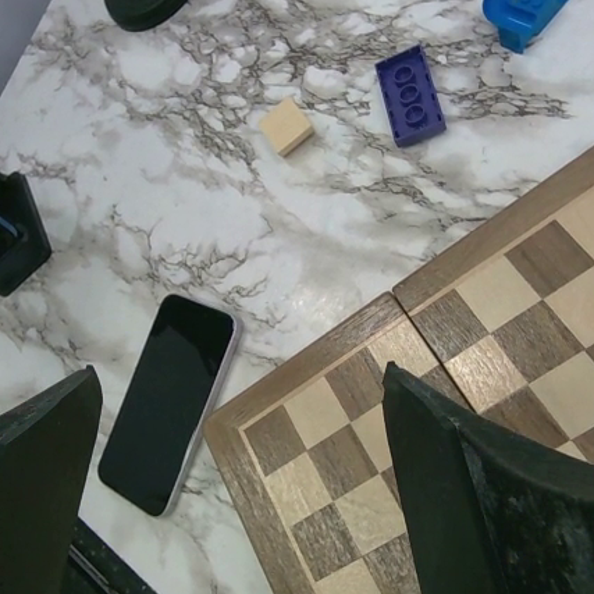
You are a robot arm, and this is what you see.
If someone accidentally deleted half the image and the black phone survived, which half went, right or left?
=> right
In the picture, is moving to the black phone from the centre a move away from or towards the right edge?
=> away from
